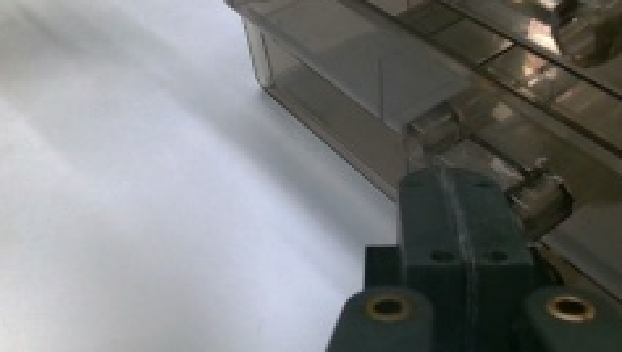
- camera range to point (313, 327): 146 millimeters
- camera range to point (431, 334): 64 millimeters
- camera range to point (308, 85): 182 millimeters
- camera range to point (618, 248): 80 millimeters
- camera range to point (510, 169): 95 millimeters
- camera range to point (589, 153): 78 millimeters
